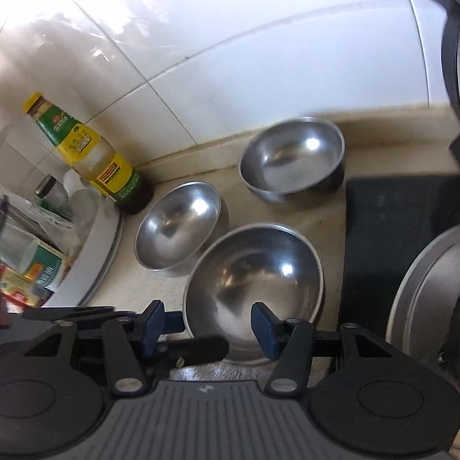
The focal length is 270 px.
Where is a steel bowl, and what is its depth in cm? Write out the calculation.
Pixel: (189, 218)
Endpoints: (146, 267), (215, 189)
Apparent size = √((215 - 146)² + (267 - 189)²) = 104 px
True size ≈ 11.4 cm
Distance = focal length · true size / apparent size = 270 · 11.4 / 104 = 29.6 cm
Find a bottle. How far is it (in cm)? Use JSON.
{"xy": [87, 152], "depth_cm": 35.0}
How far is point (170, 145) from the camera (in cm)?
39.9
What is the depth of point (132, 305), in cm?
33.8
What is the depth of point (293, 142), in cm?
27.3
